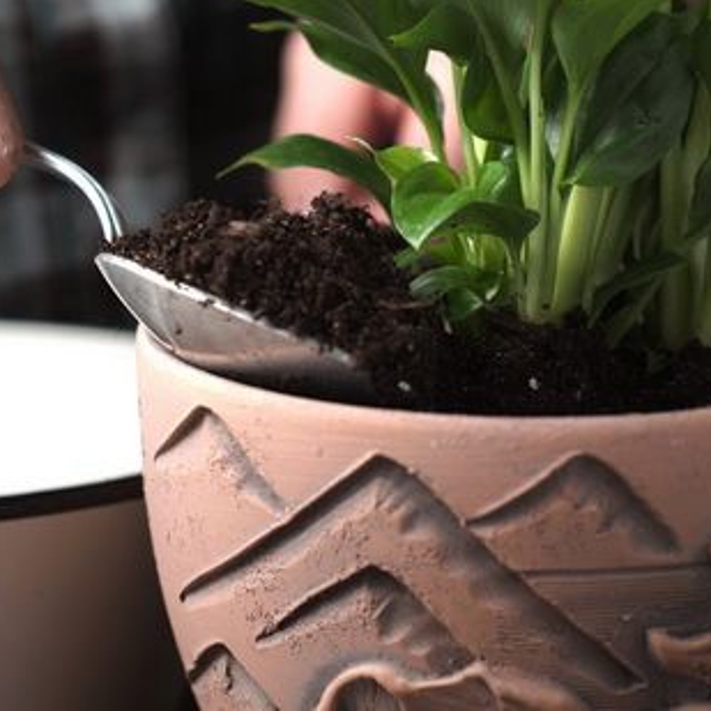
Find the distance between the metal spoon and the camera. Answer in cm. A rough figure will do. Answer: 52 centimetres
